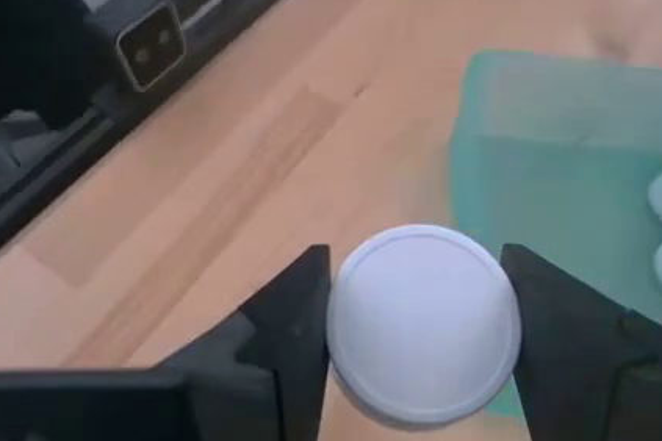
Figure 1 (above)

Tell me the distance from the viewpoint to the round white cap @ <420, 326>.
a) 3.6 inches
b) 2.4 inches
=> a
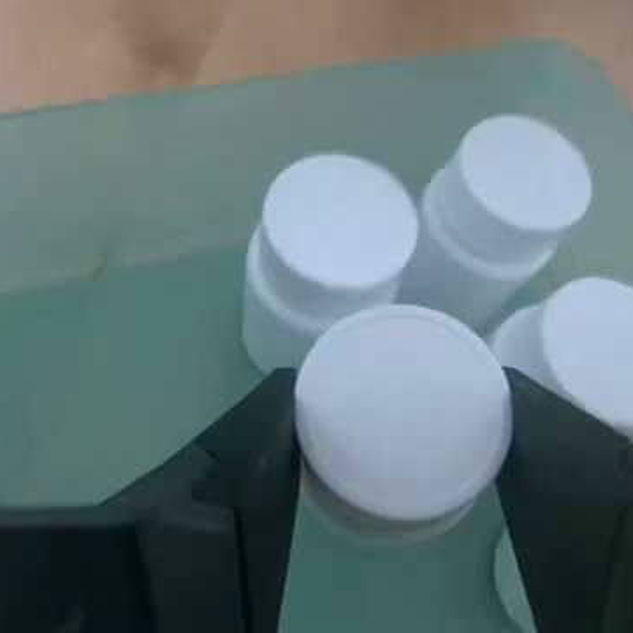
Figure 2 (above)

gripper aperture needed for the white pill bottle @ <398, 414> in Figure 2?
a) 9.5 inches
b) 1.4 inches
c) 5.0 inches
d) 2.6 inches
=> b
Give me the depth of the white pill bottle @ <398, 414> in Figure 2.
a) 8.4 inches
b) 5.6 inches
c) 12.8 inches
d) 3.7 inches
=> d
